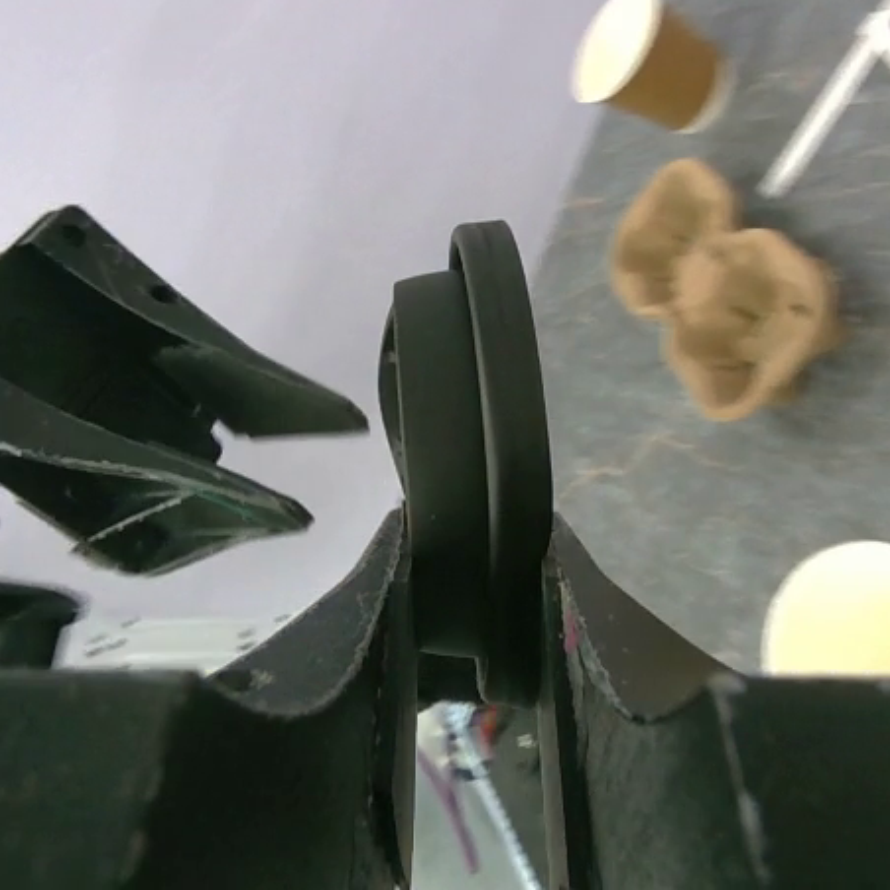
Operator: I'd like the real length of the cup seen at (x=642, y=63), please.
Robot: about 117 millimeters
